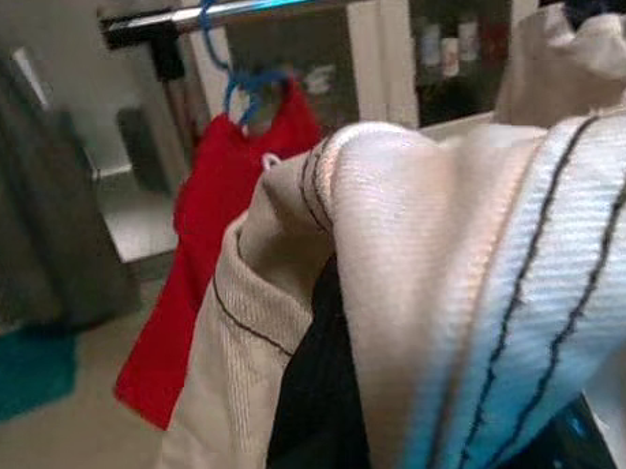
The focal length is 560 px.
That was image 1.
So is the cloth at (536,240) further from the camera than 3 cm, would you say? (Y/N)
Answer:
Y
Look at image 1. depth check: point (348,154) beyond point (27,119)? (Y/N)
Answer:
N
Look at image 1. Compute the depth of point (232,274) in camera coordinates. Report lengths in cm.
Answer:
Roughly 11.7 cm
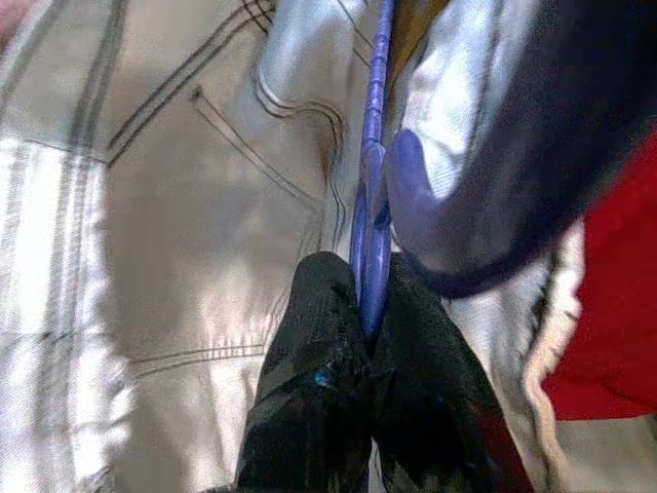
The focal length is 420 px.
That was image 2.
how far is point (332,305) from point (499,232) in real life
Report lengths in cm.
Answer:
Roughly 2.9 cm
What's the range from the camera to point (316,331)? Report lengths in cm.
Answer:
Roughly 6.5 cm
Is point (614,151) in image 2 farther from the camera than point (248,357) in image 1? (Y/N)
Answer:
N
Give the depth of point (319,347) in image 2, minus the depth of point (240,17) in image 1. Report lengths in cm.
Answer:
-43.0 cm
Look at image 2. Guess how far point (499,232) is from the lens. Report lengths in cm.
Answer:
Roughly 6.3 cm
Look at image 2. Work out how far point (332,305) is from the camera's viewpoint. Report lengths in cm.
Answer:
Roughly 7.0 cm
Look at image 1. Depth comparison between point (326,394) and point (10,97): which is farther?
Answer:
Point (10,97)
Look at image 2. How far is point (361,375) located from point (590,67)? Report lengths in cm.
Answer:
Roughly 4.9 cm
